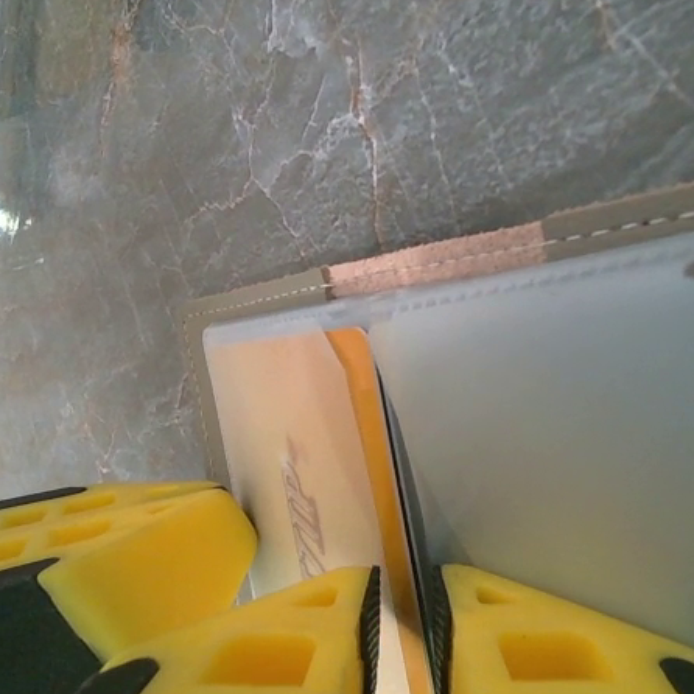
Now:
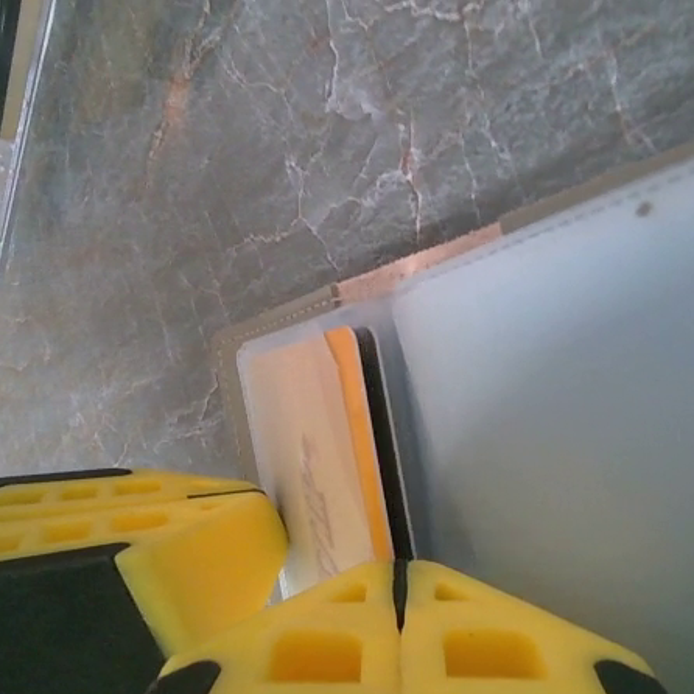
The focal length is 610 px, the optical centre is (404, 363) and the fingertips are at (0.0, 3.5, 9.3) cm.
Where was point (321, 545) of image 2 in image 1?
[307, 549]
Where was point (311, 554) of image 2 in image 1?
[293, 558]
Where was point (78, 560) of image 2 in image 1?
out of view
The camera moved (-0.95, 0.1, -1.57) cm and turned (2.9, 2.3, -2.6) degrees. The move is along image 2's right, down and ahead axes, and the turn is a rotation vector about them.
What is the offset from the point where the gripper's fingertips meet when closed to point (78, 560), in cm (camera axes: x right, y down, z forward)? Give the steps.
Match in image 1: out of view, so can't triangulate
Depth ≈ 9.5 cm
Right of the camera = (x − centre x) × depth ÷ focal length = (78 − 404) × 9.5 ÷ 610 = -5.1 cm
Down from the camera = (y − centre y) × depth ÷ focal length = (560 − 363) × 9.5 ÷ 610 = 3.1 cm
From the fingertips = (right, down, depth) − fingertips = (-5.1, 3.1, 9.5) − (0.0, 3.5, 9.3) = (-5.1, -0.4, 0.2) cm
Would closing now pinch that exact spot? no
